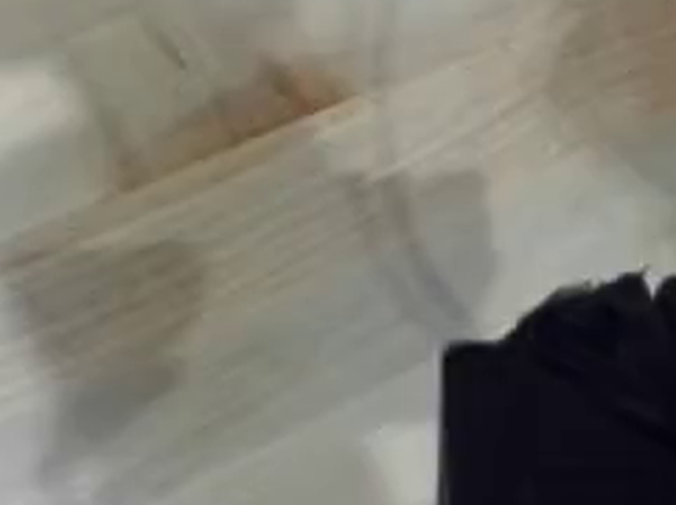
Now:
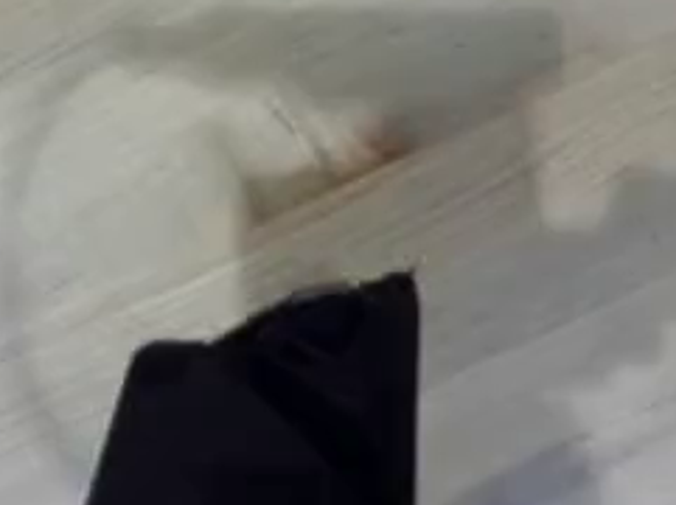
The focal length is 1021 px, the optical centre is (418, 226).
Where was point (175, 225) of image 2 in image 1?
[6, 185]
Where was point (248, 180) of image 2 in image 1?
[113, 128]
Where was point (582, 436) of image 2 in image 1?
hidden
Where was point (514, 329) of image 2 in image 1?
[444, 331]
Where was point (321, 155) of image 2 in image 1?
[218, 99]
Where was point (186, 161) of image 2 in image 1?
[26, 96]
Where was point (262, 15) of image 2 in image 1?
out of view
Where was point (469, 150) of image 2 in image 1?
[405, 106]
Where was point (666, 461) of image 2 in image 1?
hidden
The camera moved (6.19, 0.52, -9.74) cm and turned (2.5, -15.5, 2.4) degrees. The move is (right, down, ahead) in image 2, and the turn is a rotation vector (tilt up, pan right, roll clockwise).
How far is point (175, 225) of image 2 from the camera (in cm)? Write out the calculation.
In image 1: (6, 185)
Lens distortion: small
Without the rotation = (6, 185) rotated by (-2.5, 15.5, -2.4) degrees = (302, 242)
Shift in x = 302 - 175 = 127 px
Pixels from centre = 302 - 418 = -116 px
Depth = (focal length * move right - pixels from centre * move ahead) / shift = (1021 * 6.19 - (-116) * (-9.74)) / 127 = (6319.99 - 1129.84) / 127 = 5190.15 / 127 = 40.9 cm
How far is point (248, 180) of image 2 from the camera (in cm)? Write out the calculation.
In image 1: (113, 128)
Lens distortion: small
Without the rotation = (113, 128) rotated by (-2.5, 15.5, -2.4) degrees = (396, 183)
Shift in x = 396 - 248 = 148 px
Pixels from centre = 396 - 418 = -22 px
Depth = (focal length * move right - pixels from centre * move ahead) / shift = (1021 * 6.19 - (-22) * (-9.74)) / 148 = (6319.99 - 214.28) / 148 = 6105.71 / 148 = 41.3 cm
